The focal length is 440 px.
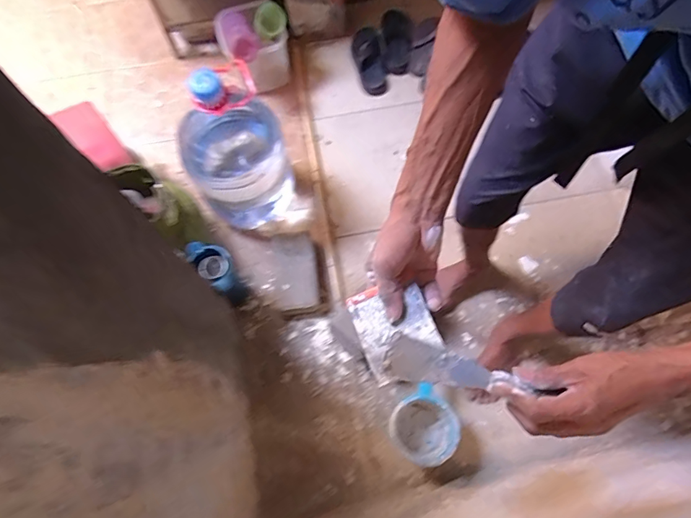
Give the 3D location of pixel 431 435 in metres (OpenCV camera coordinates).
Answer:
(0.202, 0.419, 1.037)

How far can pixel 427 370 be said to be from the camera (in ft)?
1.449

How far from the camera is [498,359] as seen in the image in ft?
3.473

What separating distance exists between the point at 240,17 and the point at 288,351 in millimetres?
942

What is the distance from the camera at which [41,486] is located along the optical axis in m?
0.288

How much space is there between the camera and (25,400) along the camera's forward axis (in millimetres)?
292

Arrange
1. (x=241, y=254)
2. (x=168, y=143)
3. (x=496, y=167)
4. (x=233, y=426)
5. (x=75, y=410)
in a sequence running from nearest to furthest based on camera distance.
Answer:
(x=75, y=410) < (x=496, y=167) < (x=233, y=426) < (x=241, y=254) < (x=168, y=143)

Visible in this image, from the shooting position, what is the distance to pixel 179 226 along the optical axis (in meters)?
1.037

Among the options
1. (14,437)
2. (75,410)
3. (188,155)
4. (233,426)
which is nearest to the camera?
(14,437)

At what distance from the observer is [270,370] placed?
3.590 feet

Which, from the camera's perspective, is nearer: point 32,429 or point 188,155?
point 32,429

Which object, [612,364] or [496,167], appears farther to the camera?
[496,167]

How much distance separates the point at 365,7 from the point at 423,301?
128.4 cm

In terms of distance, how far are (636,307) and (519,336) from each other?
446 millimetres

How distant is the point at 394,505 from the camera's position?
900 millimetres

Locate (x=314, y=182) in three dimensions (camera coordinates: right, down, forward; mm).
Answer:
(-89, -217, 1246)

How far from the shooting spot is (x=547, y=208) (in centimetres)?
129.5

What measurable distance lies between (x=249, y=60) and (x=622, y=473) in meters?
1.266

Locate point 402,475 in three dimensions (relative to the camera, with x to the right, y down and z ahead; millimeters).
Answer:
(132, 505, 1019)

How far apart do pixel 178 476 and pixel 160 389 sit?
4.23 inches

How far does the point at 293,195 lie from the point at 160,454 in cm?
85.4

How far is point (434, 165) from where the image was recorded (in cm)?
44.8

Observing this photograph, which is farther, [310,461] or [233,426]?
[310,461]
